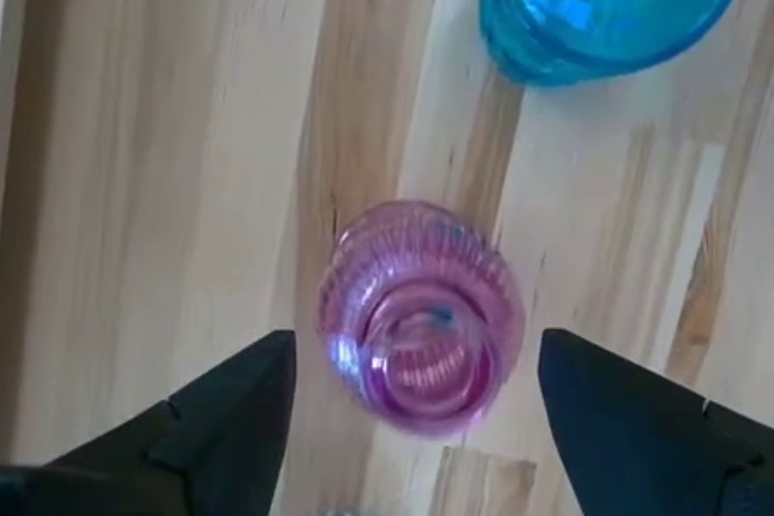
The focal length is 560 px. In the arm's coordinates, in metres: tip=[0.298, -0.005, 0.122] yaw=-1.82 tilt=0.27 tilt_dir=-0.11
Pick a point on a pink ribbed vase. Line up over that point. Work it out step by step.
Pink ribbed vase: pixel (445, 338)
Spot straight below the gripper: (421, 331)
Error right in the picture ≈ 0.006 m
Error up in the picture ≈ -0.002 m
Picture right, in the arm's axes = (cos(yaw), sin(yaw)) = (cos(-1.82), sin(-1.82)) = (-0.247, -0.969)
Picture up, in the arm's axes = (-sin(yaw), cos(yaw)) = (0.969, -0.247)
Move = error right × picture right + error up × picture up = 0.006 × (-0.247, -0.969) + (-0.002) × (0.969, -0.247) = (-0.003, -0.005) m
Target = tip + move = (0.298, -0.005) + (-0.003, -0.005) = (0.295, -0.010) m
Length of the move = √((-0.003)² + (-0.005)²) = 0.006 m
Lined up before moving (within 0.02 m)? 0.006 < 0.02, so yes
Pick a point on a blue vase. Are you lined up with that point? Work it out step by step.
Blue vase: pixel (599, 9)
Spot straight below the gripper: (421, 331)
Error right in the picture ≈ 0.048 m
Error up in the picture ≈ 0.082 m
Picture right, in the arm's axes = (cos(yaw), sin(yaw)) = (cos(-1.82), sin(-1.82)) = (-0.247, -0.969)
Picture up, in the arm's axes = (-sin(yaw), cos(yaw)) = (0.969, -0.247)
Move = error right × picture right + error up × picture up = 0.048 × (-0.247, -0.969) + 0.082 × (0.969, -0.247) = (0.068, -0.067) m
Target = tip + move = (0.298, -0.005) + (0.068, -0.067) = (0.366, -0.072) m
Length of the move = √(0.068² + (-0.067)²) = 0.095 m
Lined up (within 0.02 m)? 0.095 ≥ 0.02, so no
